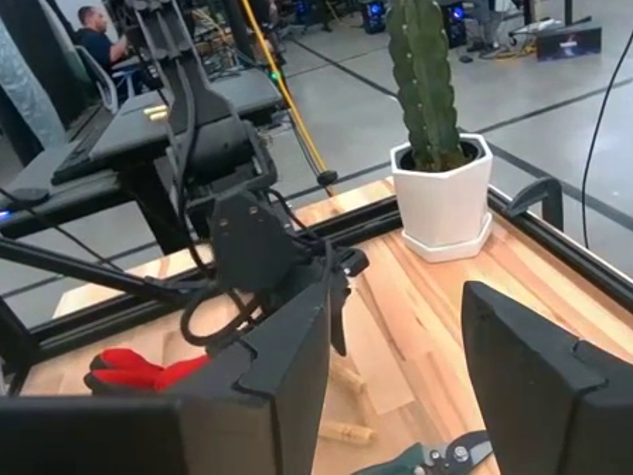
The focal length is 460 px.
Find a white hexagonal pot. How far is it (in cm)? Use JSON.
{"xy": [446, 214], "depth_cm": 59.7}
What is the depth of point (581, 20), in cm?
461.1
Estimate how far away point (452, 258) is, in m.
0.64
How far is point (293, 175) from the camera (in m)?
3.27
